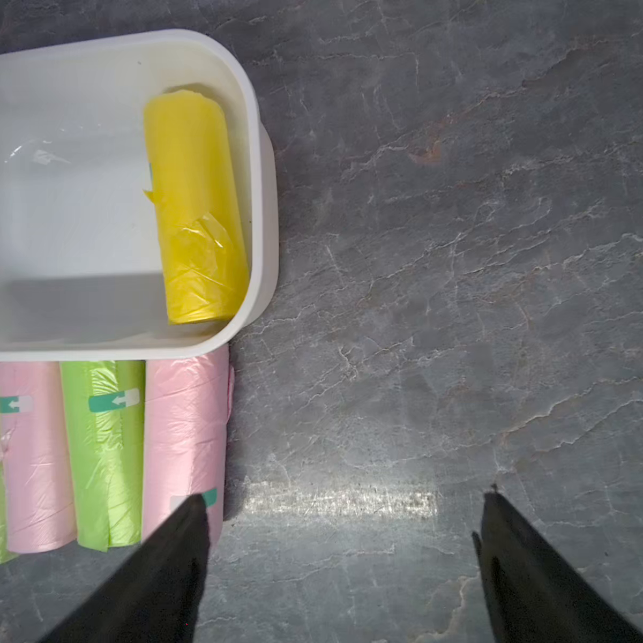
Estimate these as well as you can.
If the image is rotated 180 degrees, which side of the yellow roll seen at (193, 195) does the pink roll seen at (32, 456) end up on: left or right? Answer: Right
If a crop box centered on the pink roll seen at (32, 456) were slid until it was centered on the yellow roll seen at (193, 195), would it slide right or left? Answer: Right
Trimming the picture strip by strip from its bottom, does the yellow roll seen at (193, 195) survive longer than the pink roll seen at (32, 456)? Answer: Yes
